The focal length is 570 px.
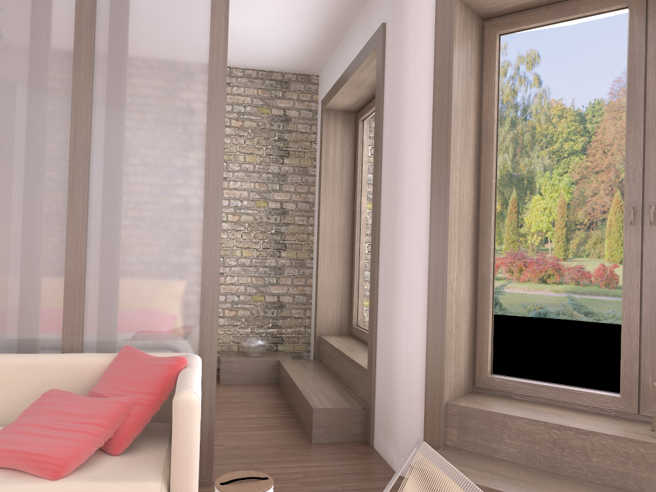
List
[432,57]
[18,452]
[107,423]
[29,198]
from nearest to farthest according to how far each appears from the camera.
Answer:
[18,452]
[107,423]
[29,198]
[432,57]

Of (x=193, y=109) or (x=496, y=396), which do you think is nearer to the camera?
(x=193, y=109)

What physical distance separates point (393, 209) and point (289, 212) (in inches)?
104

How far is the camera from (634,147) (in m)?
2.95

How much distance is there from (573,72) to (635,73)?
1.05 ft

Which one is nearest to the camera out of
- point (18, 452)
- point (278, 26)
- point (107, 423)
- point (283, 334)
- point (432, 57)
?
point (18, 452)

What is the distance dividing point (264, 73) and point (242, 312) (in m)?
2.55

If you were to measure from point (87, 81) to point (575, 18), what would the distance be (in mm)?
2690

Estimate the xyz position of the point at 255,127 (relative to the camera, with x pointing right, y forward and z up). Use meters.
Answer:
(-0.77, 6.03, 1.26)

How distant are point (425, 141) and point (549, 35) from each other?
3.03ft

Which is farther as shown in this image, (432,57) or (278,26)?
(278,26)

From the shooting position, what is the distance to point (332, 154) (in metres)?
5.76

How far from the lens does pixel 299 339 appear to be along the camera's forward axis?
6106mm

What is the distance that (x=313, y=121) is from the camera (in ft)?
20.2

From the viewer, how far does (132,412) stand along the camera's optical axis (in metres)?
2.39

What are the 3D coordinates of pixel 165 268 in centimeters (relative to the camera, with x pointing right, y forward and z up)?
(-88, 309, -12)

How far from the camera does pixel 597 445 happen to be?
2.69 metres

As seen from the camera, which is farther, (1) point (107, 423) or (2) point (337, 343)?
(2) point (337, 343)

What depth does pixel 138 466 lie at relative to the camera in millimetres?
2212

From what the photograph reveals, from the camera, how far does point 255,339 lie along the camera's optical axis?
5.74 meters

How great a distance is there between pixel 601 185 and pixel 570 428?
1282 mm

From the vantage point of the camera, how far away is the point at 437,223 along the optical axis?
10.5ft

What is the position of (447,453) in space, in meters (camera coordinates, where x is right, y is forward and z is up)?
(0.64, 3.04, -1.11)
